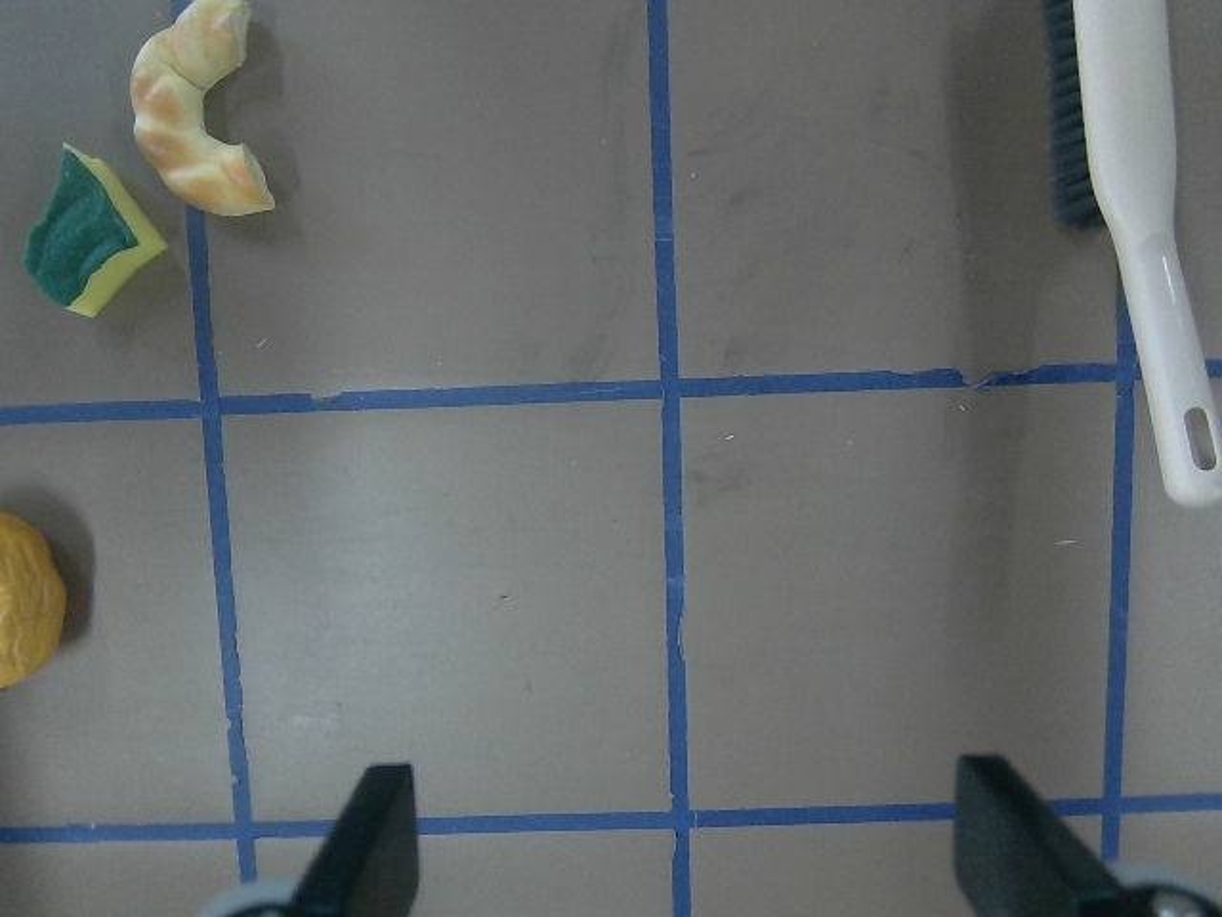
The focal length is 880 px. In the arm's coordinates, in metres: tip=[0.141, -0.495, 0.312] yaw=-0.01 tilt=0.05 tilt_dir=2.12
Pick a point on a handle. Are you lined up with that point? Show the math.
Handle: at (1177, 390)
Going straight down, the gripper lands at: (655, 536)
Offset right in the image ≈ 0.228 m
Offset up in the image ≈ 0.071 m
Image right, in the arm's axes = (cos(yaw), sin(yaw)) = (cos(-0.01), sin(-0.01)) = (1.000, -0.010)
Image up, in the arm's axes = (-sin(yaw), cos(yaw)) = (0.010, 1.000)
Move = offset right * image right + offset up * image up = 0.228 * (1.000, -0.010) + 0.071 * (0.010, 1.000) = (0.229, 0.069) m
Target = tip + move = (0.141, -0.495) + (0.229, 0.069) = (0.370, -0.426) m
Length of the move = sqrt(0.229^2 + 0.069^2) = 0.239 m
Lined up (within 0.02 m)? 0.239 >= 0.02, so no
